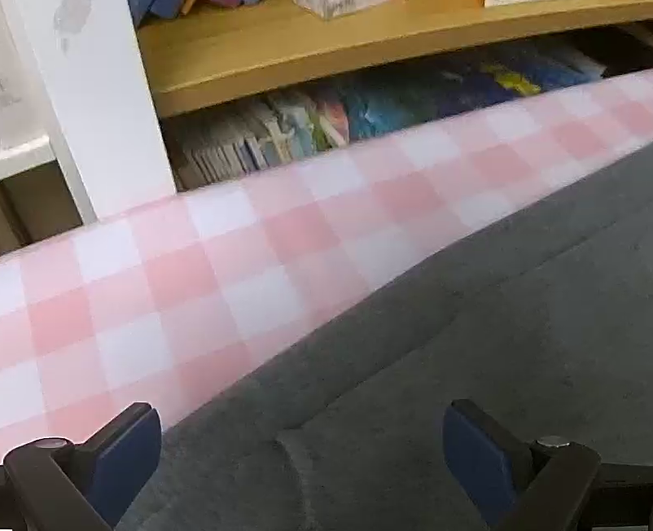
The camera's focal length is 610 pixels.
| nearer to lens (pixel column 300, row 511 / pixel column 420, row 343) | pixel column 300, row 511 |
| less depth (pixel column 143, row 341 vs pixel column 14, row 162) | pixel column 143, row 341 |
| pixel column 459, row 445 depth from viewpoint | 5 inches |
